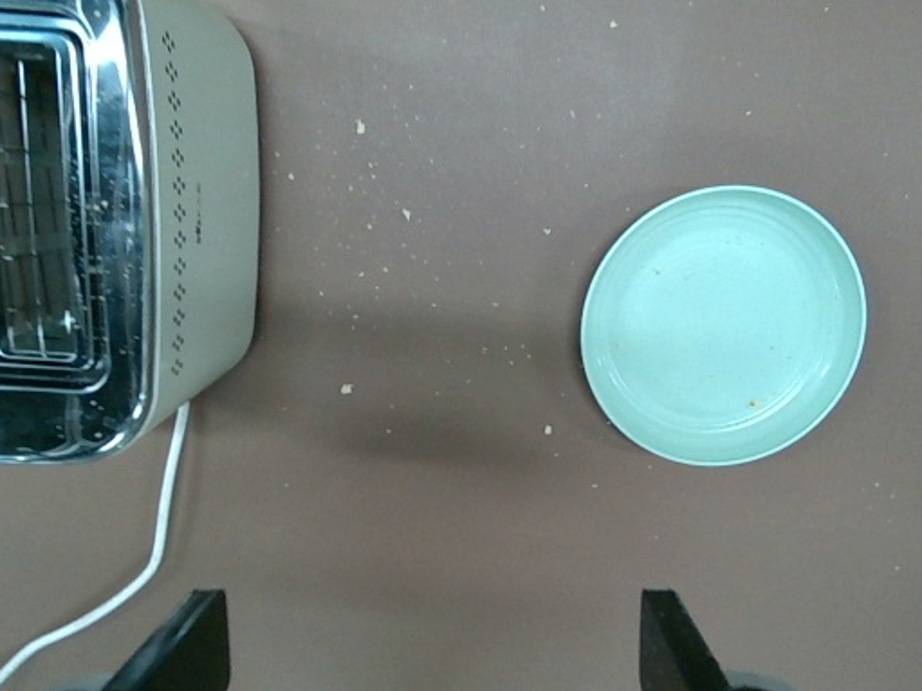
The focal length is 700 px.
Suppose a robot must pull the toaster, not push it, so it lines up with the image centre. Which side of the toaster should the gripper hold, left or right?
right
If the toaster must leave the photo by the nearest side, which way does it travel, left or right?
left
